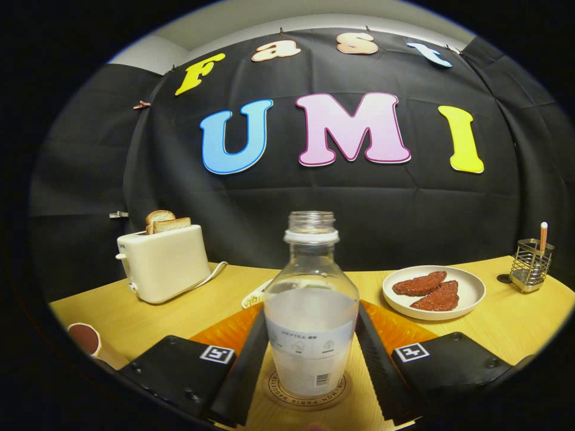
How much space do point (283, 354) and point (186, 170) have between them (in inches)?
32.05

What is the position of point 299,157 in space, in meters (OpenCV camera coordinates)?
(0.031, -0.204, 0.575)

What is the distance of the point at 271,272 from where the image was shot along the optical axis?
482 millimetres

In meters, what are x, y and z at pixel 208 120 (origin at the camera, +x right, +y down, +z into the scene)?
(-0.342, -0.445, 0.676)

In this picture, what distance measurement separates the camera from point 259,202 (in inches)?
24.75

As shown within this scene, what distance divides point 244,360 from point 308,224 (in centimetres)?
9.3

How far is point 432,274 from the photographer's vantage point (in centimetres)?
30.6

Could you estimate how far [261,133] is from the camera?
1.992 feet

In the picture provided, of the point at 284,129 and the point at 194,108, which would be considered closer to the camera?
the point at 284,129

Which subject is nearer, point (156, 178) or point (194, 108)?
point (194, 108)

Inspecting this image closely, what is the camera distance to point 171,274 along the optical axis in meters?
0.355

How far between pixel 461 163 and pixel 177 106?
1.261m

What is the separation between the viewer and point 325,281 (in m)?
0.105

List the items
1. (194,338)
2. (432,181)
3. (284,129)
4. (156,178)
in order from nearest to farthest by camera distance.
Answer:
(194,338) → (432,181) → (284,129) → (156,178)

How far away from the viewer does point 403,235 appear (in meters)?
0.500

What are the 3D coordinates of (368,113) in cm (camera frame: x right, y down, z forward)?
(23.7, -37.1, 49.6)

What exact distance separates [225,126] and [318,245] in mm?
726

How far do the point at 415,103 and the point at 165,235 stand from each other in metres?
0.821

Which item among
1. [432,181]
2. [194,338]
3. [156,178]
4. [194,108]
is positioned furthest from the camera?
[156,178]

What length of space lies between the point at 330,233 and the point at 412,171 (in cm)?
51.8

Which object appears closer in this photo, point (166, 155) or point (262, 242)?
point (262, 242)

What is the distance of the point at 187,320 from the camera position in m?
0.266

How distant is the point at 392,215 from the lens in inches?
19.92
